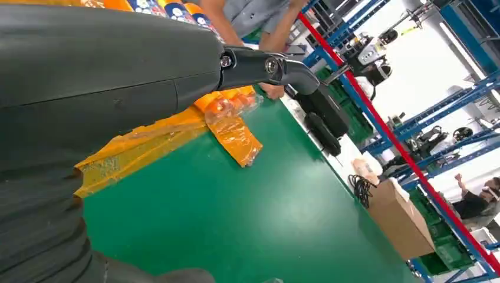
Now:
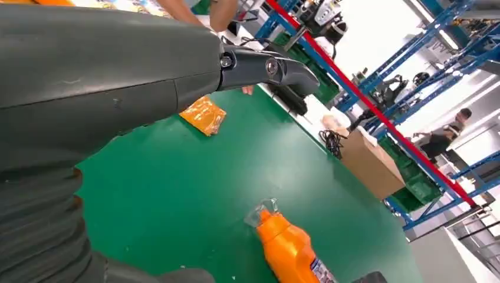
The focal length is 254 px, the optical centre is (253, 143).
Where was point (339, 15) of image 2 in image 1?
[383, 57]
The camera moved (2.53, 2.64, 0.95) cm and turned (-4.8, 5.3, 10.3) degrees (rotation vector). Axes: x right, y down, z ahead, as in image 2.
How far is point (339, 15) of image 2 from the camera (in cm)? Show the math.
In image 1: (383, 57)
Lens distortion: small
Corrected for the turn = (383, 57) rotated by (4.8, -5.3, -10.3) degrees = (340, 17)
Parallax in y = 17 - 15 = 2 px, too small to triangulate
Depth by eye ~ 346.2 cm
